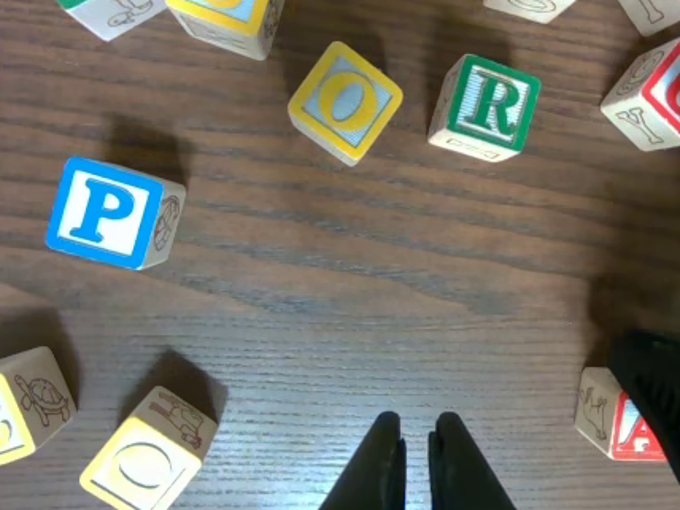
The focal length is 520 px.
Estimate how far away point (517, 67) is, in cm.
21.3
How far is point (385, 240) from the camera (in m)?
0.211
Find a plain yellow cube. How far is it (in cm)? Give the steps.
Location: (143, 467)
Opposite edges: (118, 430), (186, 485)
Size in pixels = sqrt((186 - 118)**2 + (485 - 430)**2) = 87 px
Actual size ~ 3.0 cm
Depth = focal length * actual size / size in pixels = 520 * 3.0 / 87 = 17.9 cm
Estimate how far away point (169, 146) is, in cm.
19.3
